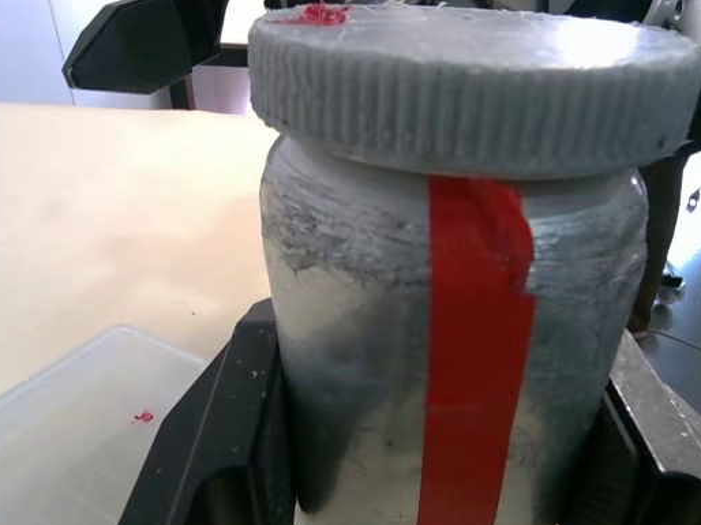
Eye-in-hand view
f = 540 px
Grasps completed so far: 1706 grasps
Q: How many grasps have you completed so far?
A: I have completed 1706 grasps so far.
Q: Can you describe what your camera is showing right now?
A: A scuffed greyish container with a ridged lid and a red vertical stripe is between black gripper fingers, with a pale tabletop and a clear plastic tray beside it.
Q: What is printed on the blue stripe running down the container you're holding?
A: The stripe down the container is red, not blue, and no printing is visible on it.
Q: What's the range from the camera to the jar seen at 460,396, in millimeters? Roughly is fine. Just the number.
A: 57
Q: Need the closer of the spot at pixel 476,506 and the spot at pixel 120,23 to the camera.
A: spot at pixel 476,506
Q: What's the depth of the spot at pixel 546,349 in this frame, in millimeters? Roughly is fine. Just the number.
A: 56
